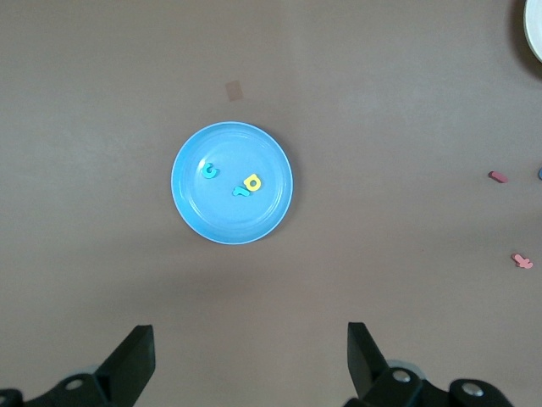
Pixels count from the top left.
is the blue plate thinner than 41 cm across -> yep
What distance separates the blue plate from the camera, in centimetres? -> 54.5
